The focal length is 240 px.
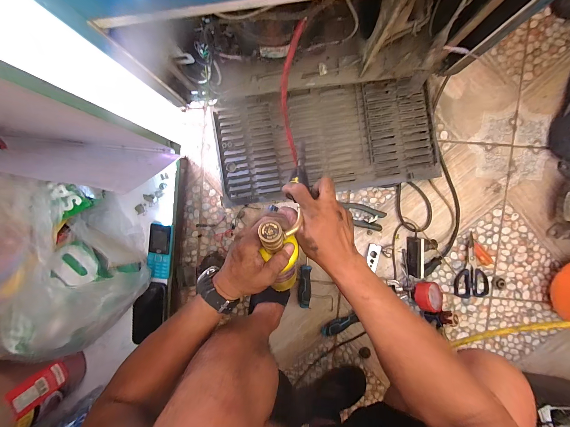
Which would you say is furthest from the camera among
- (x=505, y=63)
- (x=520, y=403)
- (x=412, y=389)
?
(x=505, y=63)

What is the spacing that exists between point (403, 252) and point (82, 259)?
70.7 centimetres

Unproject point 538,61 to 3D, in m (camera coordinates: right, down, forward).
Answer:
(0.625, -0.375, 0.590)

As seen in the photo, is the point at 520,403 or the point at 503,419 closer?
the point at 503,419

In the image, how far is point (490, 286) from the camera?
0.63 m

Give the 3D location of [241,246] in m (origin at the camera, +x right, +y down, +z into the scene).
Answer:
(-0.060, 0.045, 0.329)

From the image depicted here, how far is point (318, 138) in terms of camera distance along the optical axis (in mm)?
604

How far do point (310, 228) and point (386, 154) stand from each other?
38.1 centimetres

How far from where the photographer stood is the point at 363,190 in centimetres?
63.7

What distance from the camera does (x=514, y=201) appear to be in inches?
24.28

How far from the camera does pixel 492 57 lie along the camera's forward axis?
23.44 inches

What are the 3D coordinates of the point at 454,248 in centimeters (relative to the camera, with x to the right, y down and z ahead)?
(44.9, 9.3, 63.5)

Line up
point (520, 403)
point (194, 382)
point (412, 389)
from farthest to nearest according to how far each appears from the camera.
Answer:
point (520, 403) > point (412, 389) > point (194, 382)

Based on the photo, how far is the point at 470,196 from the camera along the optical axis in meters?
0.62

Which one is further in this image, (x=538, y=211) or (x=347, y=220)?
(x=538, y=211)

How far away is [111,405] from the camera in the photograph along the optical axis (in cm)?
30.3

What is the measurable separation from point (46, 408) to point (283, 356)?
0.52m

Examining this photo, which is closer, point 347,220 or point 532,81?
point 347,220

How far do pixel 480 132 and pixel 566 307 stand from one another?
45.6 cm

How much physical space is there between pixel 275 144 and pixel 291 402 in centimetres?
65.4

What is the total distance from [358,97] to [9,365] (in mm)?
965

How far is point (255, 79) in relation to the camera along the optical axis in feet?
1.76

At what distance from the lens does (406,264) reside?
628mm
